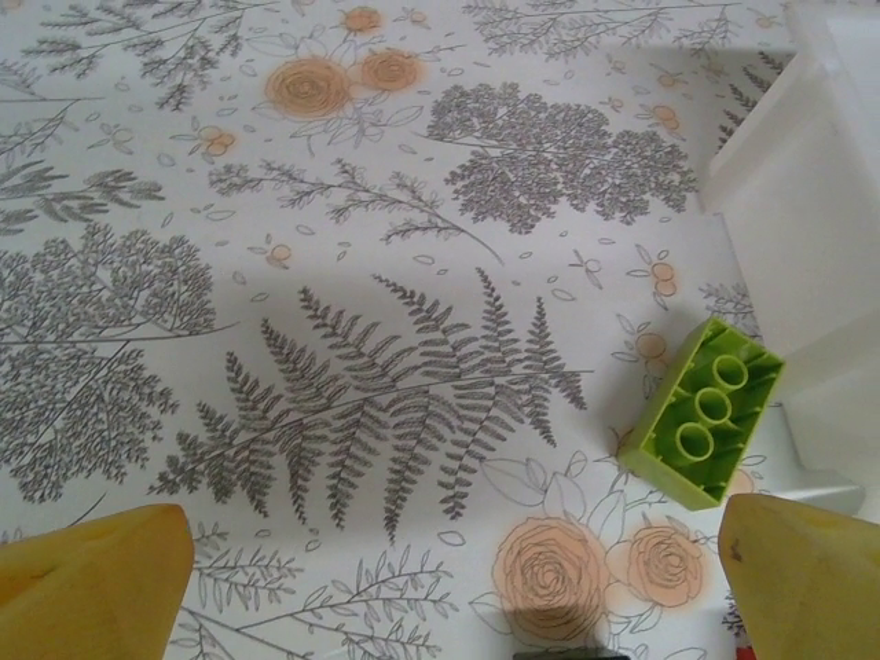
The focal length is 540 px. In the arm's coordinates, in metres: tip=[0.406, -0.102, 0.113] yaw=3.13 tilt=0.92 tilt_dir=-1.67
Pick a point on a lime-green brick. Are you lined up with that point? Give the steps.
Lime-green brick: pixel (701, 414)
Going straight down, the gripper lands at: (422, 561)
Error right in the picture ≈ 0.094 m
Error up in the picture ≈ 0.044 m
Picture right, in the arm's axes = (cos(yaw), sin(yaw)) = (cos(3.13), sin(3.13)) = (-1.000, 0.012)
Picture up, in the arm's axes = (-sin(yaw), cos(yaw)) = (-0.012, -1.000)
Move = error right × picture right + error up × picture up = 0.094 × (-1.000, 0.012) + 0.044 × (-0.012, -1.000) = (-0.095, -0.043) m
Goal = tip + move = (0.406, -0.102) + (-0.095, -0.043) = (0.311, -0.145) m
Distance to move = √((-0.095)² + (-0.043)²) = 0.104 m
Lined up (within 0.02 m)? 0.104 ≥ 0.02, so no
